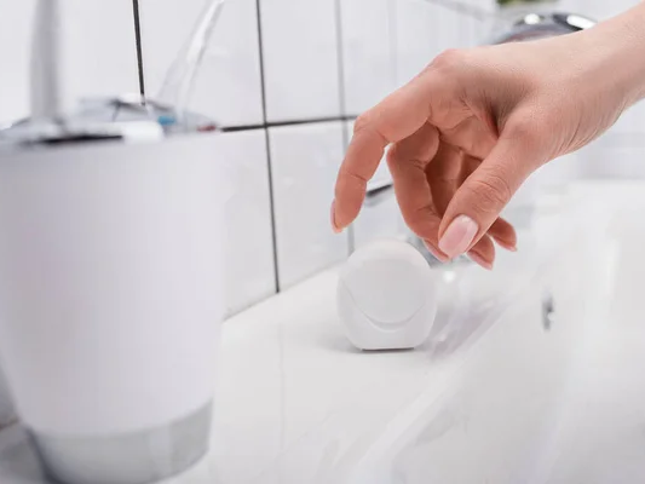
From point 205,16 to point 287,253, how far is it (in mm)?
289

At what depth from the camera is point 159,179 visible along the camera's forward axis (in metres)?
0.21

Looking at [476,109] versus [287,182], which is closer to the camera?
[476,109]

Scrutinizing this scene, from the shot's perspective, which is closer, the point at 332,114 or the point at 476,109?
the point at 476,109

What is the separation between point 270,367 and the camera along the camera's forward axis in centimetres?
37

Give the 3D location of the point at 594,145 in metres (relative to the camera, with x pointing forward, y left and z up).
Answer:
(1.17, -0.44, 0.16)

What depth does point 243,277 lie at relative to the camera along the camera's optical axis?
0.47 m

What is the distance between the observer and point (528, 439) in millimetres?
448

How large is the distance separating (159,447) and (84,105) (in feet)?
0.37

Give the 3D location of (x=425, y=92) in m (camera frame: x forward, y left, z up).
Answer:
(0.36, -0.05, 0.08)

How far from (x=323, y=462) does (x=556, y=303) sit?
0.36 meters

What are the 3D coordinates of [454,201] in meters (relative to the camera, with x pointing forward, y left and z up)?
(0.31, -0.06, 0.02)

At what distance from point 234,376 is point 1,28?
186 mm

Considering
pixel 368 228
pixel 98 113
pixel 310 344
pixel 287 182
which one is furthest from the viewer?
pixel 368 228

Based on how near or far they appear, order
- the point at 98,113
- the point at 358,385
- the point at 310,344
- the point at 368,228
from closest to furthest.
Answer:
the point at 98,113, the point at 358,385, the point at 310,344, the point at 368,228

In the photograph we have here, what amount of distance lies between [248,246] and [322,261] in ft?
0.39

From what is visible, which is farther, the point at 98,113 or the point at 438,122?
the point at 438,122

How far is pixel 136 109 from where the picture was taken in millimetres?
216

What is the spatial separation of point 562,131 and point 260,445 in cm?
20

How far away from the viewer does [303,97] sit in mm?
533

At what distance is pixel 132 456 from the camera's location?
23cm

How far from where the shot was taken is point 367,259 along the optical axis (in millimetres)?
380

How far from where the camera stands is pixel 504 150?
31cm
